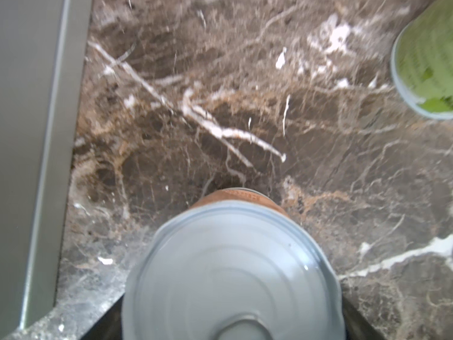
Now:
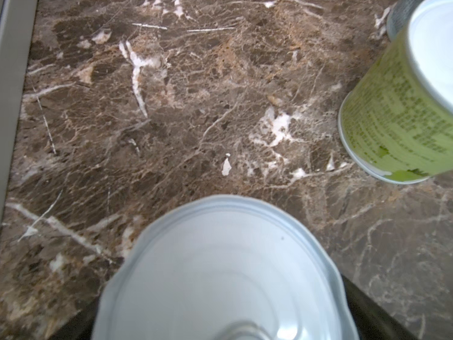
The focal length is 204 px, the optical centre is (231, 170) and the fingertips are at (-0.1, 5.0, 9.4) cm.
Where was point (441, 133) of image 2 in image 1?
out of view
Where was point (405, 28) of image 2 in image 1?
out of view
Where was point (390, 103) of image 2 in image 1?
out of view
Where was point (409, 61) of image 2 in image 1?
out of view
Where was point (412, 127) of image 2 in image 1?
out of view
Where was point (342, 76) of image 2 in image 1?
[414, 0]
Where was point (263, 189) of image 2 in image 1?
[308, 89]
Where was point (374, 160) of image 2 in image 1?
[414, 84]
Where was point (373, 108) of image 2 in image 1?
[437, 26]
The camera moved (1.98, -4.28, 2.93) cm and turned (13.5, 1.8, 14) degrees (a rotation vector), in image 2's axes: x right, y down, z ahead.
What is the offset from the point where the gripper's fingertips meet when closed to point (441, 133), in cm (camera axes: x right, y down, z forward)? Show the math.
In image 1: out of view, so can't triangulate
Depth by eye: about 8.9 cm
Right of the camera = (x - centre x) * depth / focal length = (441 - 231) * 8.9 / 204 = 9.2 cm
Down from the camera = (y - centre y) * depth / focal length = (133 - 170) * 8.9 / 204 = -1.6 cm
From the fingertips = (right, down, depth) - fingertips = (9.2, -1.6, 8.9) - (-0.1, 5.0, 9.4) = (9.3, -6.6, -0.5) cm
If I closed now, would that point be between the fingertips? no
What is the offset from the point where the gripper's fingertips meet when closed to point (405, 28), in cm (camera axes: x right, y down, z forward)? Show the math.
In image 1: out of view, so can't triangulate
Depth by eye: about 9.5 cm
Right of the camera: about 8.1 cm
Down from the camera: about -6.2 cm
From the fingertips = (right, down, depth) - fingertips = (8.1, -6.2, 9.5) - (-0.1, 5.0, 9.4) = (8.2, -11.2, 0.1) cm
If I closed now, would that point be between the fingertips? no
